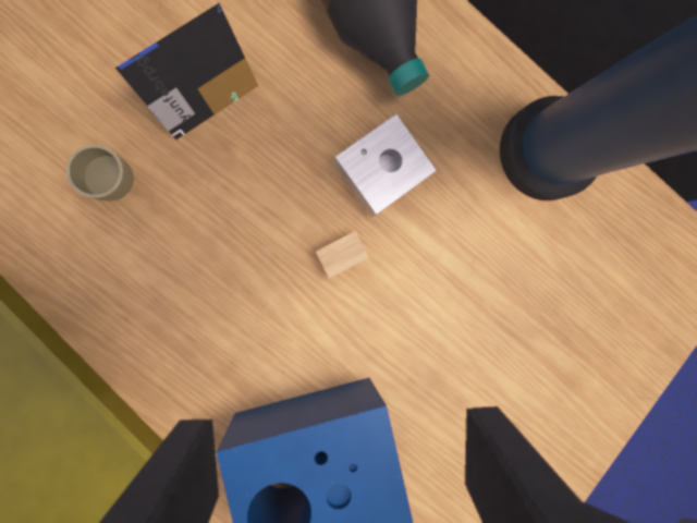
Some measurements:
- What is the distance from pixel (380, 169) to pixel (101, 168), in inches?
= 8.8
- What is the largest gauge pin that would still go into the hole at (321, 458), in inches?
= 0.4
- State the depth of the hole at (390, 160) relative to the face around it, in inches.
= 0.7
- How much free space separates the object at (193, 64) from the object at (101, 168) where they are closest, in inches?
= 1.6
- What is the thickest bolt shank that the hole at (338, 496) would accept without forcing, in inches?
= 0.7
